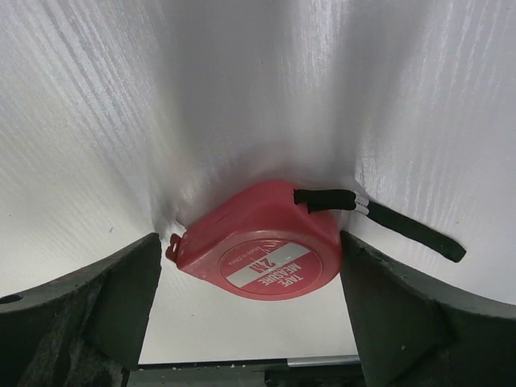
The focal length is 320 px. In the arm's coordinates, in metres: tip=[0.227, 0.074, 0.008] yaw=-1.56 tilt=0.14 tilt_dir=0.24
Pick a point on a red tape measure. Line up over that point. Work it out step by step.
Red tape measure: pixel (256, 251)
Where the gripper would land: (250, 239)
Gap right in the picture ≈ 0.003 m
Gap up in the picture ≈ 0.020 m (as if seen from straight overhead; perspective puts the point's pixel below the landing spot)
Picture right, in the arm's axes = (cos(yaw), sin(yaw)) = (cos(-1.56), sin(-1.56)) = (0.011, -1.000)
Picture up, in the arm's axes = (-sin(yaw), cos(yaw)) = (1.000, 0.011)
Move = gap right × picture right + gap up × picture up = 0.003 × (0.011, -1.000) + 0.020 × (1.000, 0.011) = (0.020, -0.003) m
Goal = tip + move = (0.227, 0.074) + (0.020, -0.003) = (0.247, 0.071) m
Length of the move = √(0.020² + (-0.003)²) = 0.02022 m
Lined up before the move (within 0.02 m)? 0.02022 ≥ 0.02, so no
